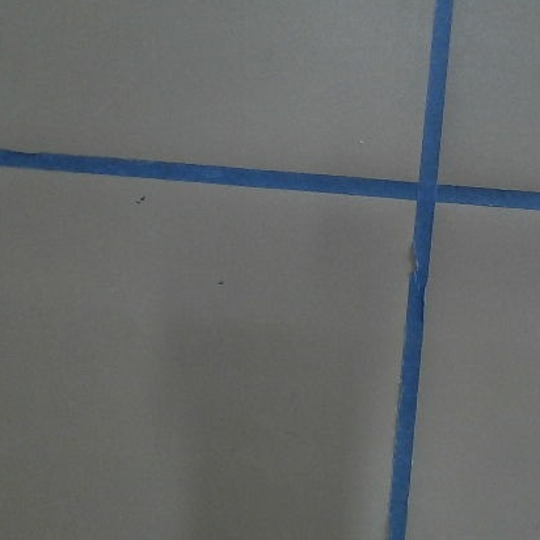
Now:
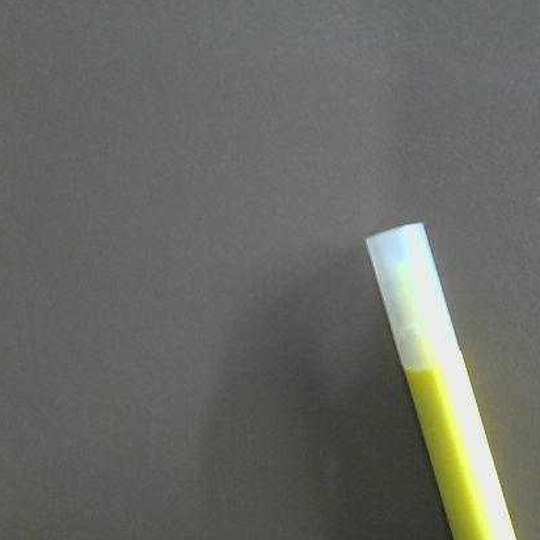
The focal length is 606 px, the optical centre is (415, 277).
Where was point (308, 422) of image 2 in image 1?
out of view
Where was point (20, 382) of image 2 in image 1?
[483, 509]
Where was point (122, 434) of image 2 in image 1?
[534, 536]
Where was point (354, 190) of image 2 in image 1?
out of view
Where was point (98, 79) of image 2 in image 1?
[521, 359]
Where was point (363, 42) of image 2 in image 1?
out of view
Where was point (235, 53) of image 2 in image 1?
out of view
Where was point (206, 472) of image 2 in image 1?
out of view
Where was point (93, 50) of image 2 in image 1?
[518, 345]
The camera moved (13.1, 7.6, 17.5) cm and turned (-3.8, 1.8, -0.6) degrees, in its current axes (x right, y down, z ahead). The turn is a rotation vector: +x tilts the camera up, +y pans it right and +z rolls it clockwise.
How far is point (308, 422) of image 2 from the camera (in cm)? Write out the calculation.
Match in image 1: out of view, so can't triangulate
Depth ≈ 16.3 cm
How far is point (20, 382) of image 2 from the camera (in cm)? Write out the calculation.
Match in image 1: (483, 509)
Lens distortion: small
With the camera's turn undone = (483, 509) rotated by (3.8, -1.8, 0.6) degrees = (460, 464)
Disparity in x = 460 - 20 = 440 px
Pixels from centre = 460 - 415 = 45 px
Depth = (focal length · move right - pixels from centre · move ahead) / disparity = (606 · 13.1 - 45 · 17.5) / 440 = (7938.6 - 787.5) / 440 = 7151.1 / 440 = 16.3 cm
